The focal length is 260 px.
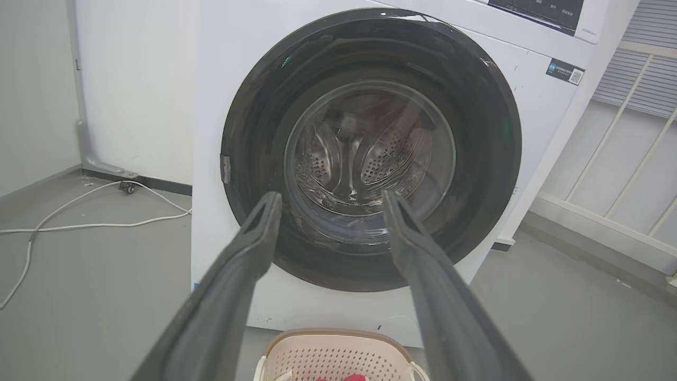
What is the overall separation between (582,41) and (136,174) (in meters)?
1.421

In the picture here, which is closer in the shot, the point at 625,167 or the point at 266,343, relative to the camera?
the point at 266,343

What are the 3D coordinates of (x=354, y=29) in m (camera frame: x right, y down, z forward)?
(0.023, -0.212, 0.351)

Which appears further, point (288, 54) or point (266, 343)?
point (266, 343)

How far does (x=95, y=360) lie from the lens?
504 mm

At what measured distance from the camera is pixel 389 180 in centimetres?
53.0

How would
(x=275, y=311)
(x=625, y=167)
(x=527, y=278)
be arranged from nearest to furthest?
(x=275, y=311) → (x=527, y=278) → (x=625, y=167)

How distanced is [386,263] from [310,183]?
0.217 metres

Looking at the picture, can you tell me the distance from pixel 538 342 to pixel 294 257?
2.896ft

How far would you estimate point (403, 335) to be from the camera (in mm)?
651

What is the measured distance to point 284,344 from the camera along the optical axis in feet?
1.655

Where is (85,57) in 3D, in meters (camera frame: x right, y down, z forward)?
(-0.911, -0.460, 0.885)

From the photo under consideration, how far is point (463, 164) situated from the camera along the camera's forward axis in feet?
1.478

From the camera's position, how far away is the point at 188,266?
78.0 centimetres

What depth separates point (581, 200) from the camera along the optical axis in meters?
1.613

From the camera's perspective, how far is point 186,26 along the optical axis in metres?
0.855

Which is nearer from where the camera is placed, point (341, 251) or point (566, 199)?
point (341, 251)

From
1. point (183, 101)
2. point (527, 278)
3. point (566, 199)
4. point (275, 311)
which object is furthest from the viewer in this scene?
point (566, 199)

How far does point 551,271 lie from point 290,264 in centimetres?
138.4

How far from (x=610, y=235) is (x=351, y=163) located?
2.004m

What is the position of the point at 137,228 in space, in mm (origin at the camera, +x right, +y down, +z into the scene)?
(-690, 155, 875)

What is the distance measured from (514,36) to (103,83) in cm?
127.0

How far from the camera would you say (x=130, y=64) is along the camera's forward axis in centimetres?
90.0
